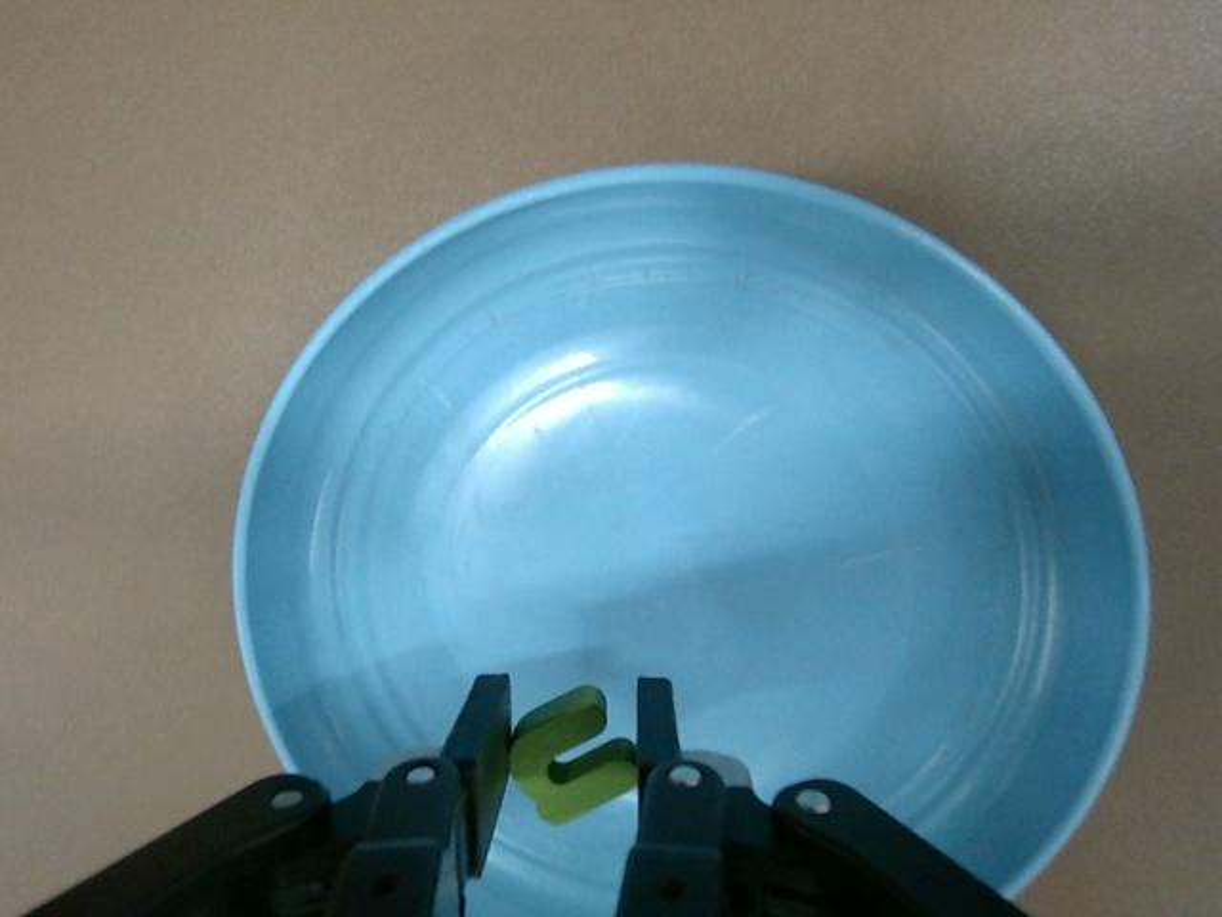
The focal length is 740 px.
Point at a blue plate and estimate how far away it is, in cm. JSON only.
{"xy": [694, 425], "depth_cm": 17.2}
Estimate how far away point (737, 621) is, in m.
0.18
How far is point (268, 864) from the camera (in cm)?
10.1
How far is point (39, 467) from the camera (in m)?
0.20
